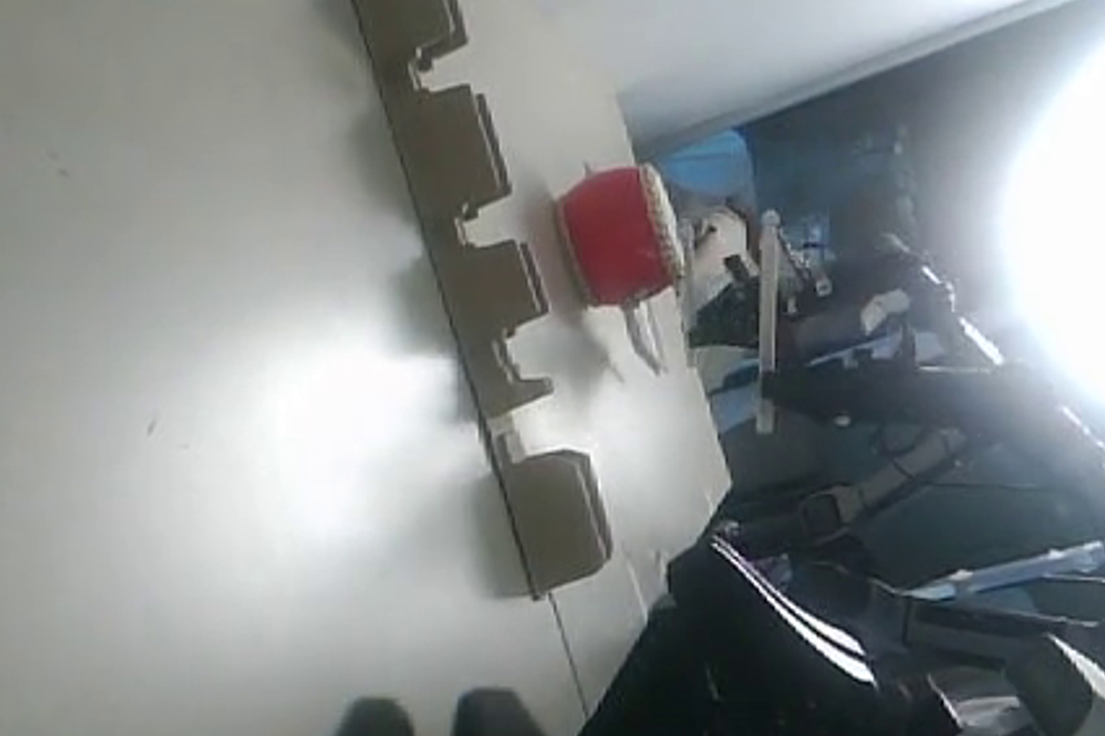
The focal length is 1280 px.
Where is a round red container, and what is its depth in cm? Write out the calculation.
Location: (620, 227)
Opposite edges: (600, 169), (644, 302)
Size in the image = √((644 - 600)² + (302 - 169)²) = 140 px
True size ≈ 14.3 cm
Distance = focal length · true size / size in the image = 1280 · 14.3 / 140 = 130.7 cm
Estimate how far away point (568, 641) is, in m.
0.88
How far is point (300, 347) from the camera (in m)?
0.59
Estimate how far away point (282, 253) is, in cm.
60.5
